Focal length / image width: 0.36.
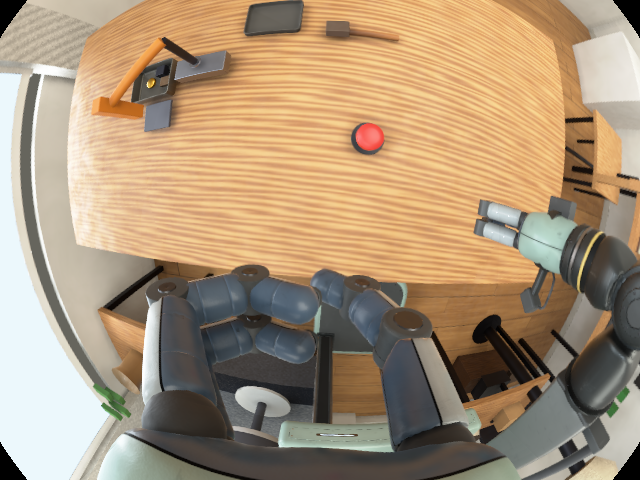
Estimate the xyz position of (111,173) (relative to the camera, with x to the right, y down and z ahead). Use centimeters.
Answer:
(-63.1, -20.1, 46.4)

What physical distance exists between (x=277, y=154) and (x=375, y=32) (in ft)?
1.171

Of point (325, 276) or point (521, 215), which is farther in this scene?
point (521, 215)

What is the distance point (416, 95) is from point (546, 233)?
0.400m

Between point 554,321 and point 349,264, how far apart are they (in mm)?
2960

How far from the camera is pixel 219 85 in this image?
15.69 inches

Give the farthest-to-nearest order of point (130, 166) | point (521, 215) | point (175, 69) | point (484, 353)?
point (484, 353), point (130, 166), point (175, 69), point (521, 215)

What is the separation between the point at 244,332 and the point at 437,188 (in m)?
0.495

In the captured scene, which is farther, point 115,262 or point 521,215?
point 115,262

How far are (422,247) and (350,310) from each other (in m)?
0.459

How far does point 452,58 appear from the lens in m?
0.350

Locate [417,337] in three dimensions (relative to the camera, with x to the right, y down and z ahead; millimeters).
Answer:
(34, 34, 69)

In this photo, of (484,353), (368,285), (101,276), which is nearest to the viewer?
(368,285)

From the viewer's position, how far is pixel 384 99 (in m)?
0.401

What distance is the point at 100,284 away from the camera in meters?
0.875

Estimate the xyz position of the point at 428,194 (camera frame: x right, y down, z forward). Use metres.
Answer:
(0.240, -0.101, 0.460)

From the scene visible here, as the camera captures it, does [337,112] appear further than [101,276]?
No

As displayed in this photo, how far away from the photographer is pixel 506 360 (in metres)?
1.121

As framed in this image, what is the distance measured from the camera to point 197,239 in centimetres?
51.5

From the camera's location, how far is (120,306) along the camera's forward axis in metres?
1.034

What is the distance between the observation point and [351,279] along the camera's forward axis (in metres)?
0.111

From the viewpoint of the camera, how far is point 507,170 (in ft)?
1.393

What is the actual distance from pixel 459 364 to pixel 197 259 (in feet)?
6.939
